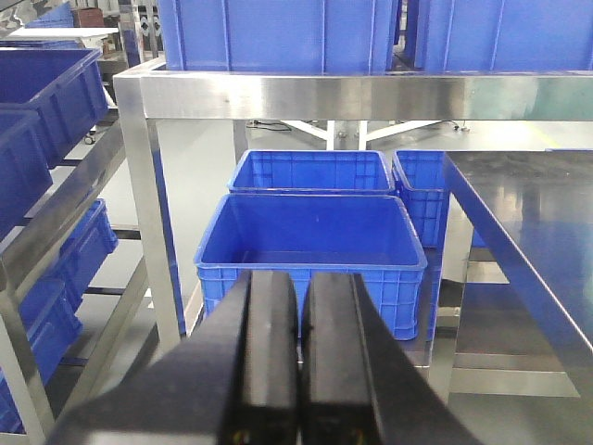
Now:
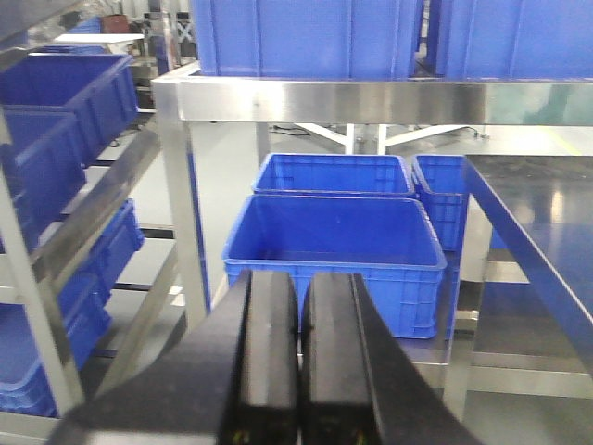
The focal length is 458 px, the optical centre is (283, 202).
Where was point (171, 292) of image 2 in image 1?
[147, 295]
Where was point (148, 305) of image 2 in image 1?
[122, 310]
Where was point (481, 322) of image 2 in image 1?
[463, 322]
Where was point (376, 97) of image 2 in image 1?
[353, 92]
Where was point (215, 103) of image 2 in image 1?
[182, 99]
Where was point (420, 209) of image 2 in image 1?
[400, 206]
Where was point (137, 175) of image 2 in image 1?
[109, 174]
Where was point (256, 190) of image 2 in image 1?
[232, 189]
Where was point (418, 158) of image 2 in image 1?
[398, 153]
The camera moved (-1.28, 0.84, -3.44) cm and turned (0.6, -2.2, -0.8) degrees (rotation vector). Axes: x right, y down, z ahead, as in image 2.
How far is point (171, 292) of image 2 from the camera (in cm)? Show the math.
Match in image 1: (147, 295)
Lens distortion: small
Corrected for the turn = (147, 295) rotated by (-0.6, 2.2, 0.8) degrees = (164, 297)
Parallax in x = 164 − 171 = -7 px, too small to triangulate
Depth by eye ≈ 162.9 cm
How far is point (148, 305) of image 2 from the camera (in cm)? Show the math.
Match in image 1: (122, 310)
Lens distortion: small
Corrected for the turn = (122, 310) rotated by (-0.6, 2.2, 0.8) degrees = (140, 312)
Parallax in x = 140 − 148 = -8 px, too small to triangulate
Depth by eye ≈ 121.5 cm
